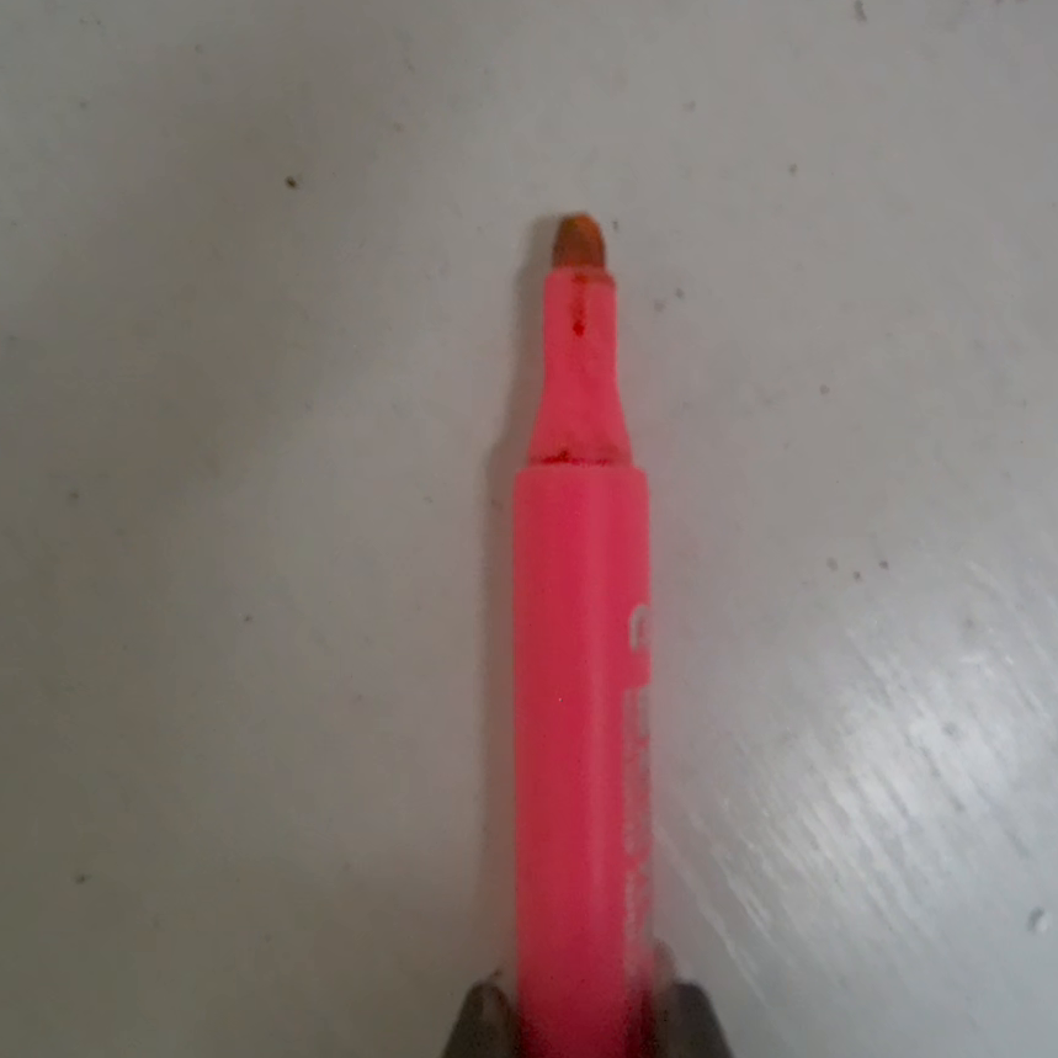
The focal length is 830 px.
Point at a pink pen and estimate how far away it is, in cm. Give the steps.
Pixel: (585, 953)
Edges: (516, 760), (646, 759)
Apparent size = sqrt((646 - 516)^2 + (760 - 759)^2) = 130 px
Actual size: about 1.3 cm
Distance = focal length * actual size / apparent size = 830 * 1.3 / 130 = 8.3 cm
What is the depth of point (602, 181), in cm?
9.4
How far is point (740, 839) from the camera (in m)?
0.097
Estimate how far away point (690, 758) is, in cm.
9.7
